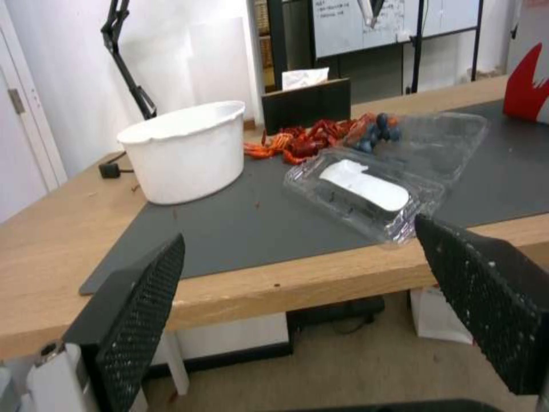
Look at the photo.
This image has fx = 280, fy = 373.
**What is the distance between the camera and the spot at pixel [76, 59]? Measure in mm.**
823 mm

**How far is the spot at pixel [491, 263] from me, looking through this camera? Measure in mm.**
81 mm

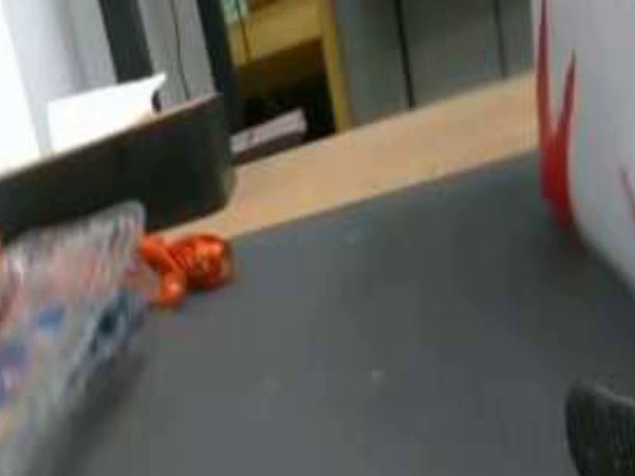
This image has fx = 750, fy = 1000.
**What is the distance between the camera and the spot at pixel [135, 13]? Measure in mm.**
969 mm

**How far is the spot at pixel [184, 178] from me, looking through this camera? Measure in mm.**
707 mm

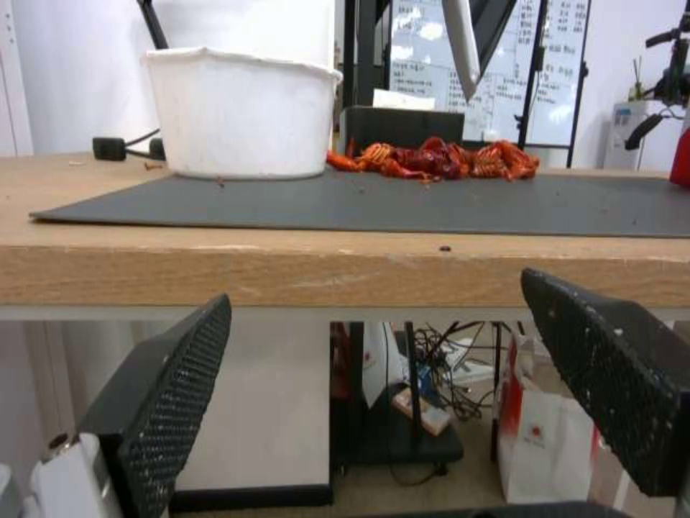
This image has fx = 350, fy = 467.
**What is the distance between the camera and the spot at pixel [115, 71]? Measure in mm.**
752 mm

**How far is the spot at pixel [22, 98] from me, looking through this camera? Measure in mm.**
646 mm

